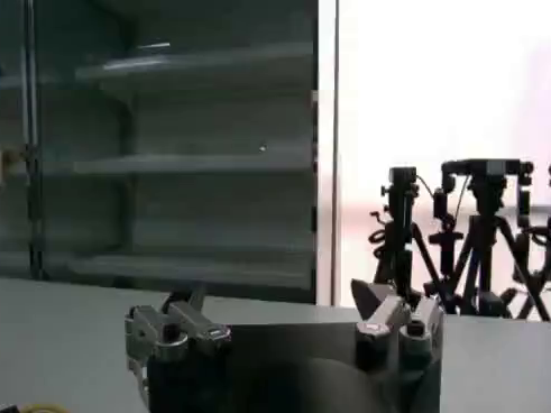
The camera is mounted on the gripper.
[request] How far away from the viewer does point [291, 56] sit?
(a) 1.75 m
(b) 1.12 m
[reply] (b)
[request] How much distance lies between point [172, 154] and point [462, 103], point to point?
(a) 0.83 m
(b) 1.23 m
[reply] (b)
[request] What depth would a depth sensor at the camera report for point [300, 107]?
(a) 1.49 m
(b) 2.20 m
[reply] (a)
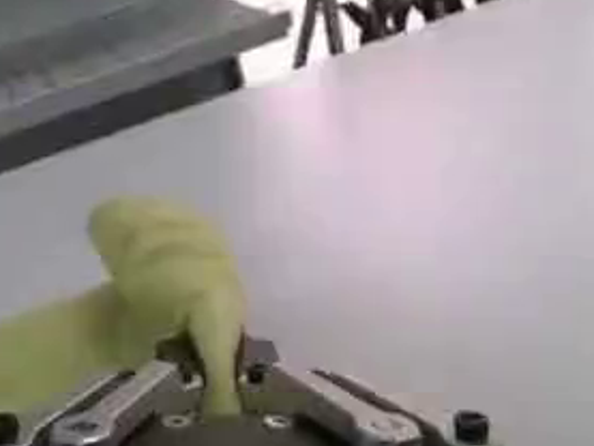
[request] How far away from the viewer does point [155, 37] sit?
(a) 2.02 m
(b) 1.07 m
[reply] (b)
[request] How much distance lies between point [5, 402] and point [318, 140], point to point?
(a) 0.27 m
(b) 0.49 m
[reply] (a)
[request] What depth would a depth sensor at the camera report for point [376, 219]?
(a) 0.65 m
(b) 0.37 m
[reply] (b)
